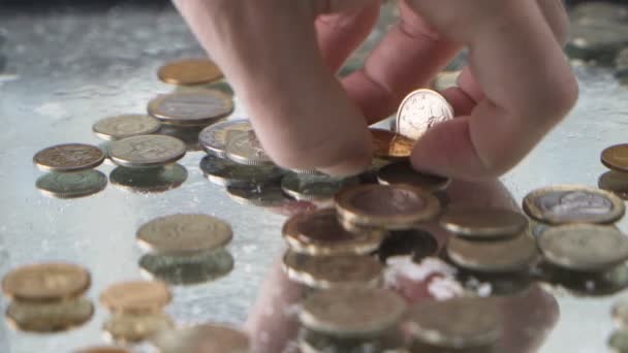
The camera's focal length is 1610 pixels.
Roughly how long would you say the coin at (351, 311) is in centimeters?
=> 2.5cm
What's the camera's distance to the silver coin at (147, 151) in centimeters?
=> 46.7cm
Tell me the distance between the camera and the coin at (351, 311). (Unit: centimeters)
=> 37.2cm
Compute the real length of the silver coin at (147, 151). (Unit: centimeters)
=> 2.2cm
